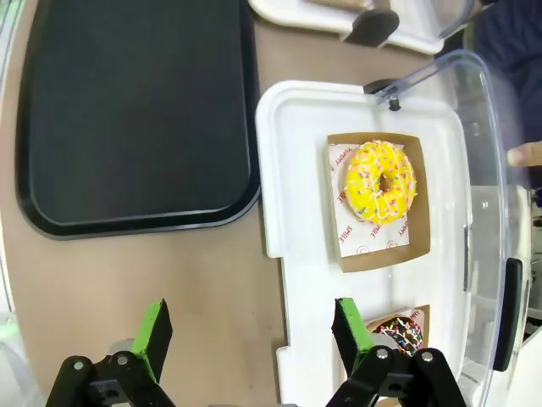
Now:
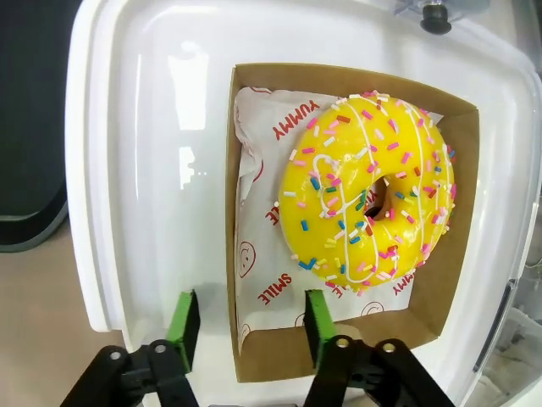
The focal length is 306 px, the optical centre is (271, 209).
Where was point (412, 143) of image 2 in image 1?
[392, 157]
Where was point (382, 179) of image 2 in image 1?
[382, 175]
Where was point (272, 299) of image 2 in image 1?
[344, 240]
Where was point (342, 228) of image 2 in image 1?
[373, 191]
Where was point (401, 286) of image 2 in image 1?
[402, 231]
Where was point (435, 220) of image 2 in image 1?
[408, 186]
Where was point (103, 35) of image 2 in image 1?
[270, 121]
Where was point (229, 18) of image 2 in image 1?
[313, 114]
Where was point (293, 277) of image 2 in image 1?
[352, 227]
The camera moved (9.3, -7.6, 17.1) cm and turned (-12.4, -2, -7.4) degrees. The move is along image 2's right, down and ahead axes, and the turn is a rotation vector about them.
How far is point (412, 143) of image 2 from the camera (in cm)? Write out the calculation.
Same point in image 1: (392, 157)
Lens distortion: too large to triangulate
Depth: about 11.6 cm
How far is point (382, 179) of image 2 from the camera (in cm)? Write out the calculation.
Same point in image 1: (382, 175)
Lens distortion: too large to triangulate
Depth: about 14.6 cm
